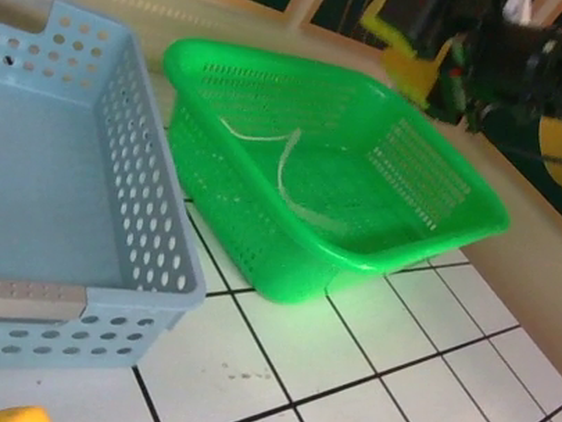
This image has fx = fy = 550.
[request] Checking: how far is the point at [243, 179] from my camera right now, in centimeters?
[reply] 39 cm
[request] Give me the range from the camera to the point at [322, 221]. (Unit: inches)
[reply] 22 in
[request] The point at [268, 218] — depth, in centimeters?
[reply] 39 cm
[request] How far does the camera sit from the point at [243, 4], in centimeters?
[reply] 61 cm
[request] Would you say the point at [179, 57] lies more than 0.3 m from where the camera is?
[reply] yes
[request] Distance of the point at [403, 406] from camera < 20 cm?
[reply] no
